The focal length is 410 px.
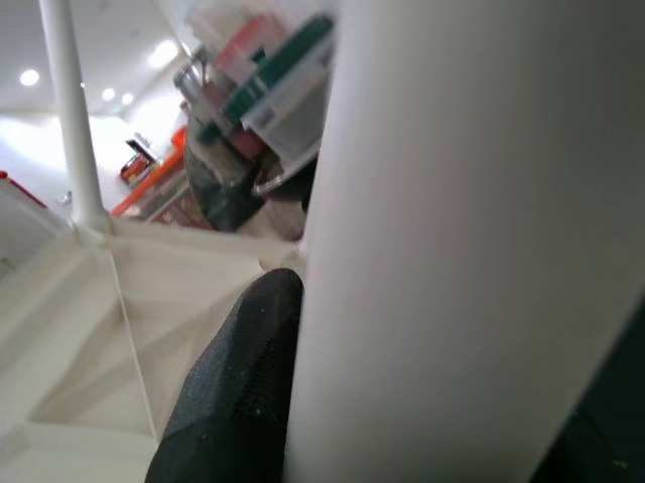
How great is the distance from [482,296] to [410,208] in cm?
1.5

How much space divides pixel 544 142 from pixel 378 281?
27 mm

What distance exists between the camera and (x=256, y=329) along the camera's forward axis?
6.7cm

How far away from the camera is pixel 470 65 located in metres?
0.05

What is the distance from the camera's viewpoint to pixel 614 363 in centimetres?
6.4

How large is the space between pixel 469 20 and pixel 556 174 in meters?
0.02

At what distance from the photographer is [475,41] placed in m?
0.05

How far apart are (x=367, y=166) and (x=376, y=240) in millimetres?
10

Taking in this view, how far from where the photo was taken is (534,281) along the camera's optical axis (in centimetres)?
5.4

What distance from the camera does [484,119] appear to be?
47mm

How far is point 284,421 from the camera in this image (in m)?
0.06

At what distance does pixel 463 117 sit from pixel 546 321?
0.03 m

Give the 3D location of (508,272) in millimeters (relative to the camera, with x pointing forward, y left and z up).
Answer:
(53, -24, -5)

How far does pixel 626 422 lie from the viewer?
63 mm

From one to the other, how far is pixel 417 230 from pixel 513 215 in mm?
12

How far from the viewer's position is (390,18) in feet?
0.17

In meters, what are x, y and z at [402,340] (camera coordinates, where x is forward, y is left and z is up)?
(0.057, -0.011, -0.015)

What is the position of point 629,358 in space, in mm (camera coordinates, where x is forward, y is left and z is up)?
(64, -48, -19)
